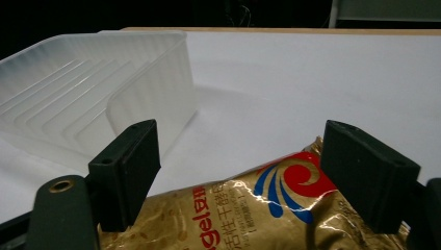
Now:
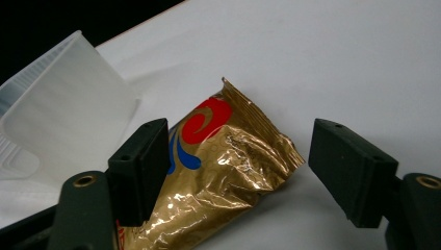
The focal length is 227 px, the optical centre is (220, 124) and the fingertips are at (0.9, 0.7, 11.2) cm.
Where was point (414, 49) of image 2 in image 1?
out of view
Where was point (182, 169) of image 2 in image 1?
[291, 217]
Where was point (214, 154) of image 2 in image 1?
[324, 214]
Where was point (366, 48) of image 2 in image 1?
out of view
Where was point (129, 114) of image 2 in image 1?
[185, 122]
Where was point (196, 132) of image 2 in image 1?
[302, 185]
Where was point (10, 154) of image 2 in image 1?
[85, 126]
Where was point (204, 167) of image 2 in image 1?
[315, 223]
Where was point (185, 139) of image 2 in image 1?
[290, 186]
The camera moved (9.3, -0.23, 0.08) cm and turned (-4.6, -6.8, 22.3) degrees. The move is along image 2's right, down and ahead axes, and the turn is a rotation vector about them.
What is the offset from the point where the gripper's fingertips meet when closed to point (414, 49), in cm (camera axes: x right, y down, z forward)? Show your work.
Match in image 1: out of view, so can't triangulate
Depth: about 13.3 cm
Right of the camera: about 11.5 cm
Down from the camera: about -4.5 cm
Offset = (right, down, depth) - fingertips = (11.5, -4.5, 13.3) - (0.9, 0.7, 11.2) = (10.6, -5.2, 2.1) cm
Would the fingertips close on that exact spot? no
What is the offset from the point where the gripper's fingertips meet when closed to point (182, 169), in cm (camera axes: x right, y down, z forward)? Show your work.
Match in image 1: (291, 217)
Lens distortion: small
Without the rotation = (291, 217) rotated by (4.6, 6.8, -22.3) degrees = (347, 161)
Shift in x = 347 - 182 = 165 px
Pixels from centre = 347 - 220 = 127 px
Depth = (focal length * move right - pixels from centre * move ahead) / shift = (227 * 9.3 - 127 * 0.08) / 165 = (2111.1 - 10.16) / 165 = 2100.94 / 165 = 12.7 cm
Right of the camera = (x - centre x) * depth / focal length = (182 - 220) * 12.7 / 227 = -2.1 cm
Down from the camera = (y - centre y) * depth / focal length = (169 - 124) * 12.7 / 227 = 2.5 cm
Offset = (right, down, depth) - fingertips = (-2.1, 2.5, 12.7) - (0.9, 0.7, 11.2) = (-3.0, 1.8, 1.5) cm
Would the fingertips close on that exact spot? no
